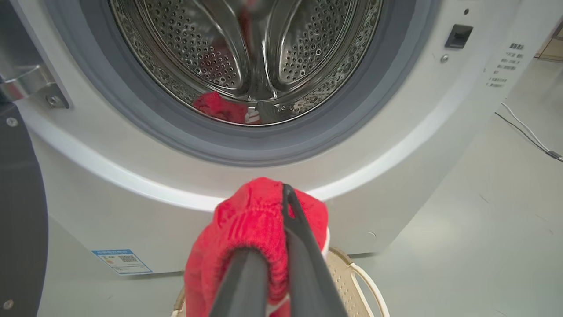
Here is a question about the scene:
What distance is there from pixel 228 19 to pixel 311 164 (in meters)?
0.39

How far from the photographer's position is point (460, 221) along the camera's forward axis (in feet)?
1.91

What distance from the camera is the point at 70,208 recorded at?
258mm

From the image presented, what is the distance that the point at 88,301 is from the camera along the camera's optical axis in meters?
0.38

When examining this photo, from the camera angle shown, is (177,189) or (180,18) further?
(180,18)

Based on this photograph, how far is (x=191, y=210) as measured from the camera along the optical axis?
28.6 cm

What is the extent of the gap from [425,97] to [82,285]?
0.66 m

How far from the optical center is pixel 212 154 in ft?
0.83

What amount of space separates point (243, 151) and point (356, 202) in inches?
7.28

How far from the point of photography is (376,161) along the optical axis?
286 millimetres

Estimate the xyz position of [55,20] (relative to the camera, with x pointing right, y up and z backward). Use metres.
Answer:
(-0.170, 0.103, -0.148)

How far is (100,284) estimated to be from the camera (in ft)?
1.33

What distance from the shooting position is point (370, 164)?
0.29m

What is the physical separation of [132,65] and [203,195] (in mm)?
173

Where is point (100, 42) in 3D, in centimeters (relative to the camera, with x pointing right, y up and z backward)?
(-15.0, 9.5, -17.0)

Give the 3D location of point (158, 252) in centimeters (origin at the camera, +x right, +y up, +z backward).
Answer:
(-20.1, -15.9, -35.0)

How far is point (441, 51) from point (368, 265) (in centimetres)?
43.4

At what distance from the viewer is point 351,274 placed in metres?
0.33

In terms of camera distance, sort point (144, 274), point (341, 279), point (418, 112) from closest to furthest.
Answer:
point (418, 112)
point (341, 279)
point (144, 274)

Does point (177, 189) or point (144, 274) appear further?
point (144, 274)

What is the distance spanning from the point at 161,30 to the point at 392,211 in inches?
22.63

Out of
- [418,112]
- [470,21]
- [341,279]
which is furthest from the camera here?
[341,279]

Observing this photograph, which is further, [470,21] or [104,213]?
[104,213]
